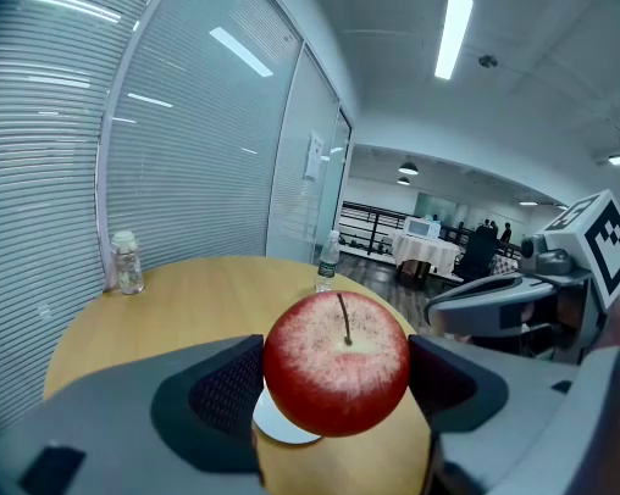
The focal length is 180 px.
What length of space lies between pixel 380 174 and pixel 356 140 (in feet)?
5.389

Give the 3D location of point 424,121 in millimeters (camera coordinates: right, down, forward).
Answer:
(1911, -2250, 2471)

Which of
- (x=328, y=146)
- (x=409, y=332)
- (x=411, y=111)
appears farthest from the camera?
(x=411, y=111)

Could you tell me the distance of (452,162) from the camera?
2.460m

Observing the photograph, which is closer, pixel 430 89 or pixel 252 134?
pixel 252 134

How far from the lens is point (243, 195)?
114.8cm

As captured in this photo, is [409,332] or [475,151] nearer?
[409,332]

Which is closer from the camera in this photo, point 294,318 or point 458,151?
point 294,318

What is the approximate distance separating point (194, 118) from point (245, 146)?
37.2cm

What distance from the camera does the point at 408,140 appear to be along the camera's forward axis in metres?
2.653

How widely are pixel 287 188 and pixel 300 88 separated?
0.876m

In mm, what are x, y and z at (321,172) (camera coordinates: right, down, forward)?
(126, -914, 2149)

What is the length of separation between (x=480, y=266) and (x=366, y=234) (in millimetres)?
2272

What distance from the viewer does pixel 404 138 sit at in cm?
267.2

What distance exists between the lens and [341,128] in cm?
242.7

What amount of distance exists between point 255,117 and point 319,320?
1.310 meters

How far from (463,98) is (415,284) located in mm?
3467

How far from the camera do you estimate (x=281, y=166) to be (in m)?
1.410

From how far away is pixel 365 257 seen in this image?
3432 mm

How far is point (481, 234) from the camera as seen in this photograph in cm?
212.6

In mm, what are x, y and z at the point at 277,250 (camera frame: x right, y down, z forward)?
(-297, 27, 1689)

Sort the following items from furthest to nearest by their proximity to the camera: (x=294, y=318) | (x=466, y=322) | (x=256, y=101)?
(x=256, y=101)
(x=466, y=322)
(x=294, y=318)

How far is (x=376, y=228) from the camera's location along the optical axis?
131.75 inches
